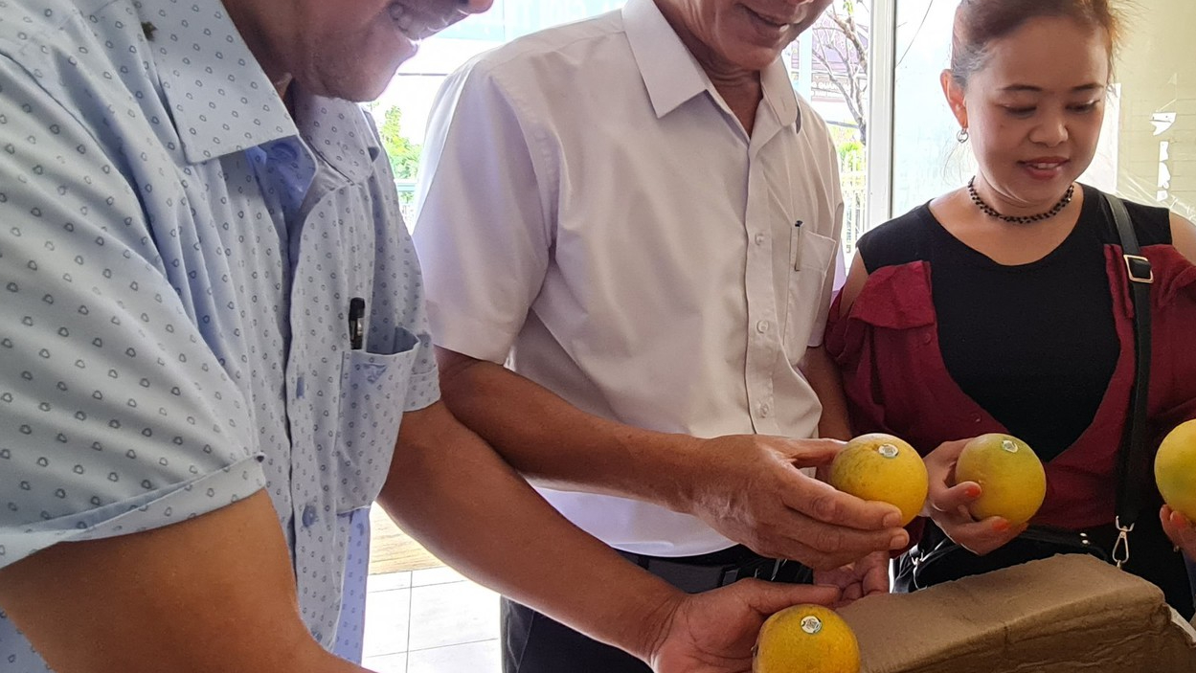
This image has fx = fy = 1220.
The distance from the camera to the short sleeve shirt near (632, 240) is one thousand twenty-six millimetres.
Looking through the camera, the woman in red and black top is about one thousand one hundred fifty-seven millimetres away.
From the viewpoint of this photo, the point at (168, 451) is five hundred twenty millimetres away.
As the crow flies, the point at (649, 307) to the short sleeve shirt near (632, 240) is fifty-eight millimetres.
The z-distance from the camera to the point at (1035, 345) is one thousand one hundred thirty millimetres.
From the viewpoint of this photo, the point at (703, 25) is one thousand seventy-three millimetres away.
